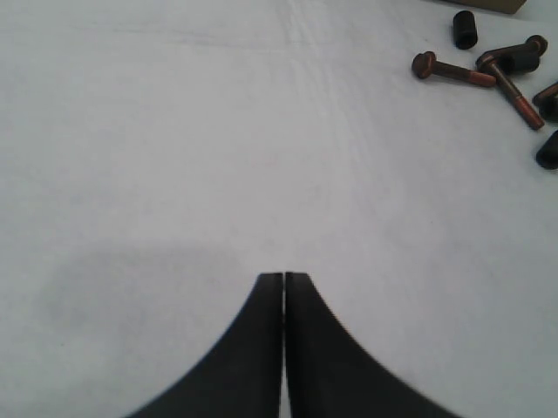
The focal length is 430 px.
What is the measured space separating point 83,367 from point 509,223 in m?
0.247

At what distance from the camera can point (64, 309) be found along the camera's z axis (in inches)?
6.84

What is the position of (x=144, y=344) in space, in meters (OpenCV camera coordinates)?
(-0.055, 0.062, 0.175)

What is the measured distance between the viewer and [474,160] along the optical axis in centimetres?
29.5

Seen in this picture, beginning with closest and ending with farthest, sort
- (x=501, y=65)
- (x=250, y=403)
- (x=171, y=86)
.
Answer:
1. (x=250, y=403)
2. (x=171, y=86)
3. (x=501, y=65)

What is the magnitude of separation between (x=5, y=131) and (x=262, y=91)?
0.142 metres

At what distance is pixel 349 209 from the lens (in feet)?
0.792

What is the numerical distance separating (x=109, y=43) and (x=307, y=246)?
169 millimetres

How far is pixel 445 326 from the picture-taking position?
0.218 meters

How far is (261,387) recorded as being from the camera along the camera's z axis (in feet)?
0.217

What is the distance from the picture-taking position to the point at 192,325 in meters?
0.184

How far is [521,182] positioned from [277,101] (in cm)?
17.5

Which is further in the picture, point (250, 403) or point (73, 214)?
point (73, 214)

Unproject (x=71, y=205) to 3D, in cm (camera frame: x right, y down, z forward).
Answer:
(-9.5, 0.7, 19.8)

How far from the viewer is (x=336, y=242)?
0.745ft

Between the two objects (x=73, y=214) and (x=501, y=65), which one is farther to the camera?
(x=501, y=65)

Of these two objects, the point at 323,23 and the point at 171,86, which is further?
the point at 323,23

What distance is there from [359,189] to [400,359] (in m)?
0.094

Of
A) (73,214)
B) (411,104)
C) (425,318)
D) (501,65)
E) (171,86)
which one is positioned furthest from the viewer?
(501,65)

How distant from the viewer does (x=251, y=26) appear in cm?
30.6

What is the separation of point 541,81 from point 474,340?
266 millimetres

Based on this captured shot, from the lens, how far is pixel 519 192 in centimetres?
28.9

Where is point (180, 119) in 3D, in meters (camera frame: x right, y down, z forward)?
(-0.056, -0.040, 0.243)
